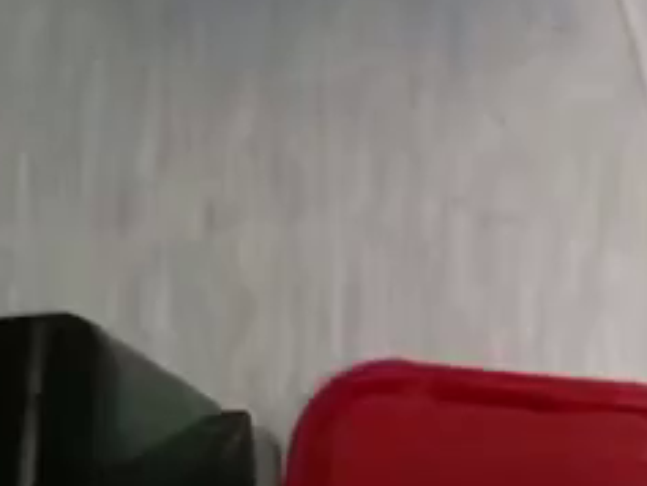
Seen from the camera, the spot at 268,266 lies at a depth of 19.6 cm.
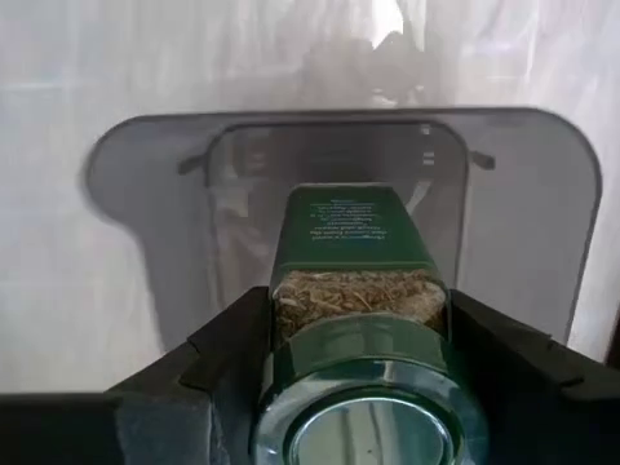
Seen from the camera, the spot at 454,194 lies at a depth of 18.8 cm.
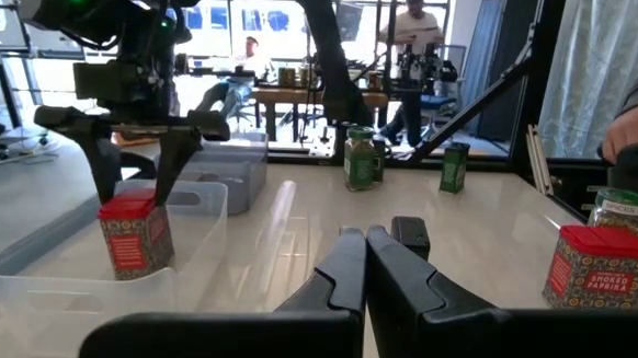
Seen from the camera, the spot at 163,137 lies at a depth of 35.2 cm.
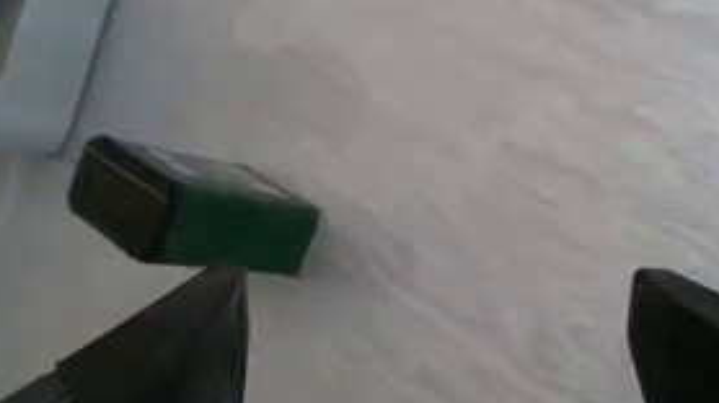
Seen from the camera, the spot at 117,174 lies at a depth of 30.0 cm.
